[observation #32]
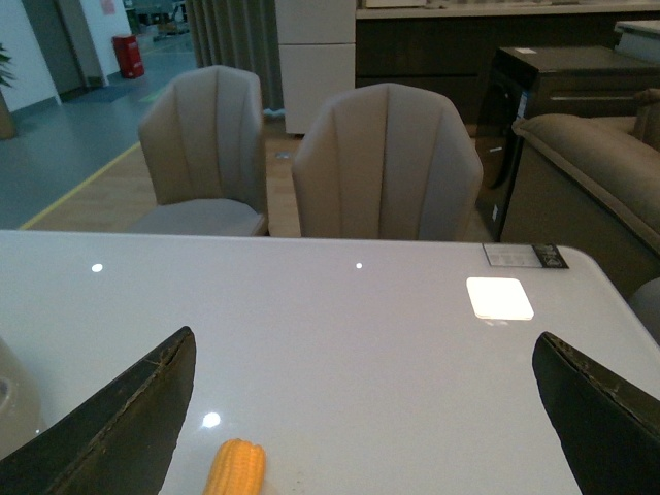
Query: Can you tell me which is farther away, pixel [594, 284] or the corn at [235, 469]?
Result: pixel [594, 284]
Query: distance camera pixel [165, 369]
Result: around 83 millimetres
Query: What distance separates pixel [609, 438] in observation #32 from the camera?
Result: around 76 millimetres
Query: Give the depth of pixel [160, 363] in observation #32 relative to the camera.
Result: around 83 millimetres
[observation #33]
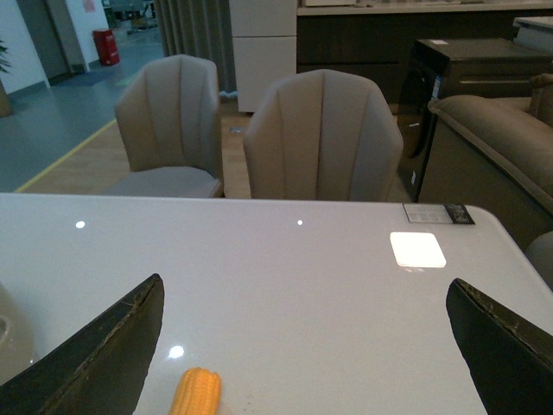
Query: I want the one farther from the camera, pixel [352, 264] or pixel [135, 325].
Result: pixel [352, 264]
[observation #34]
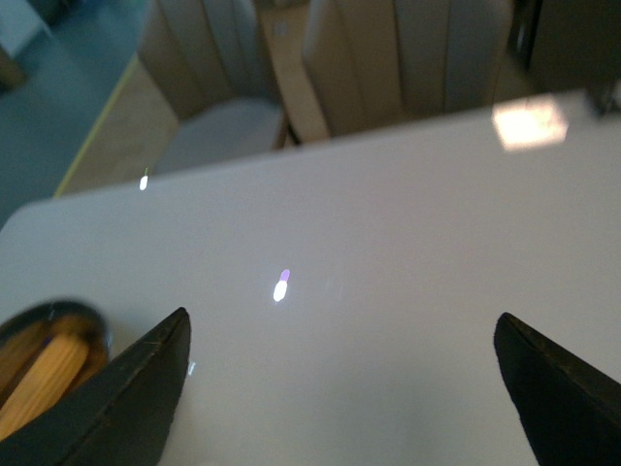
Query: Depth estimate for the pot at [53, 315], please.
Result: around 467 millimetres
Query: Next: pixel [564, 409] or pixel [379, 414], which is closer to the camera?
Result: pixel [564, 409]
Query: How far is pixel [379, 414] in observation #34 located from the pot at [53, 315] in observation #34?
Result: around 401 millimetres
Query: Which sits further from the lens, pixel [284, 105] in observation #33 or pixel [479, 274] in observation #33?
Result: pixel [284, 105] in observation #33
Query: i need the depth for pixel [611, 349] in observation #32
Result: around 577 millimetres
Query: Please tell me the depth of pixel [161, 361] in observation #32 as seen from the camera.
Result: around 84 millimetres
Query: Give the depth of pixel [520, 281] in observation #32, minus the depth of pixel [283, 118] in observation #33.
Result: -286 millimetres
